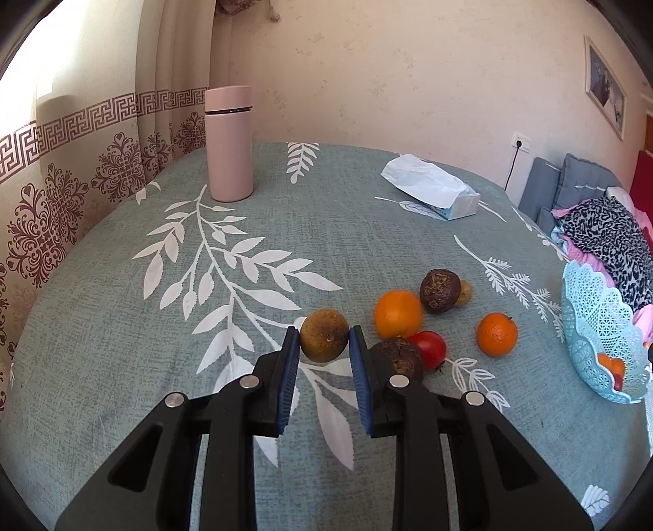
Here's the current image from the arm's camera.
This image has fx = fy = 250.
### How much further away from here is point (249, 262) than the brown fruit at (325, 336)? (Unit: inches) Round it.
5 inches.

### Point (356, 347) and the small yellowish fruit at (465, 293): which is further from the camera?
The small yellowish fruit at (465, 293).

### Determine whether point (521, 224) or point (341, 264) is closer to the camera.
Point (341, 264).

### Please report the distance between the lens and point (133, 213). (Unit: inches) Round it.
10 inches.

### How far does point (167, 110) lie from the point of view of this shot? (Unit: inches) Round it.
15 inches.

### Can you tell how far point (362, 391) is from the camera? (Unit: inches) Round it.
3 inches.

